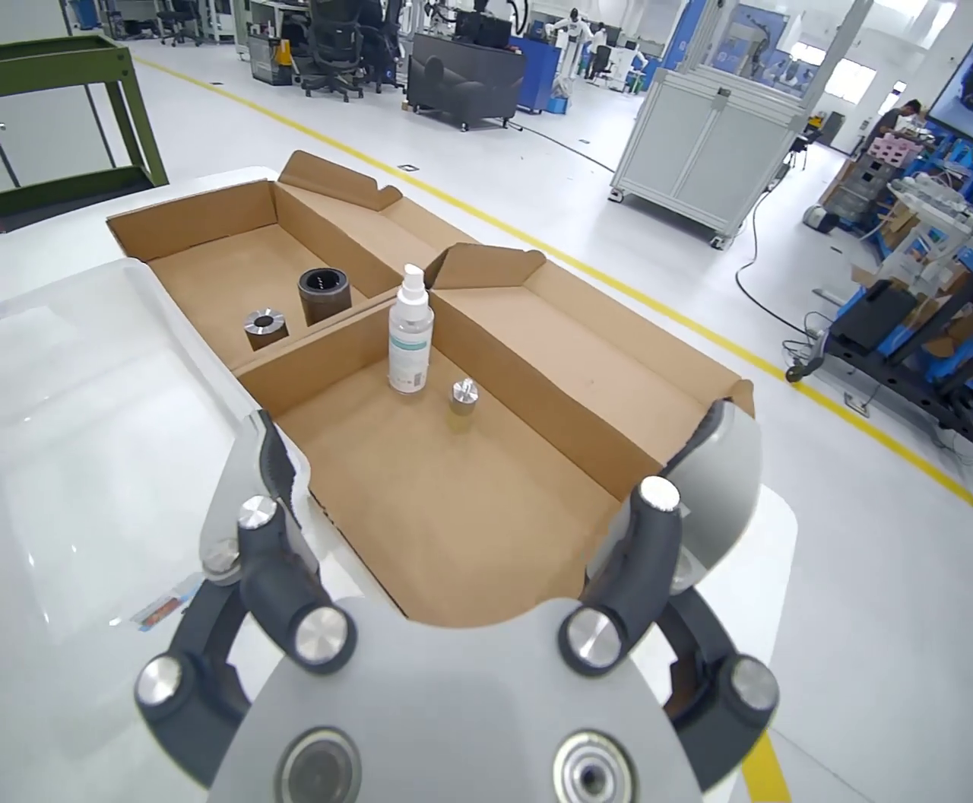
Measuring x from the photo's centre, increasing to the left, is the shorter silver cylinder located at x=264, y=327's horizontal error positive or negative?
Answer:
Positive
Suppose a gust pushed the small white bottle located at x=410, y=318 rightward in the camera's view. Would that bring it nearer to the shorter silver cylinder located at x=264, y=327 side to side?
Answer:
No
